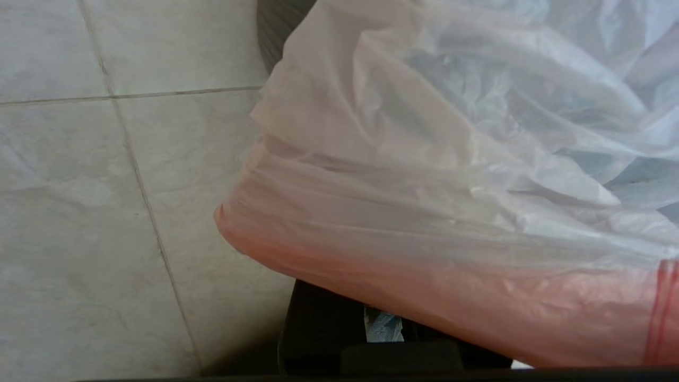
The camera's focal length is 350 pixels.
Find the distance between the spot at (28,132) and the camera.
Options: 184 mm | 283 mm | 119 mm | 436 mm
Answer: 283 mm
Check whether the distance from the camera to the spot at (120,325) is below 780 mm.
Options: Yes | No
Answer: Yes
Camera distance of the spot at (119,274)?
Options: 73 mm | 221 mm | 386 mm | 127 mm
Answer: 386 mm
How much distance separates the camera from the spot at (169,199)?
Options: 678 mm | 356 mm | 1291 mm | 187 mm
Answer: 356 mm
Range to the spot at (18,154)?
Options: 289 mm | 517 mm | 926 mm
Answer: 289 mm
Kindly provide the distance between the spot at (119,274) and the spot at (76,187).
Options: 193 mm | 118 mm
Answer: 118 mm
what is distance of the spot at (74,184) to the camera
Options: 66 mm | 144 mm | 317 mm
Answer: 317 mm
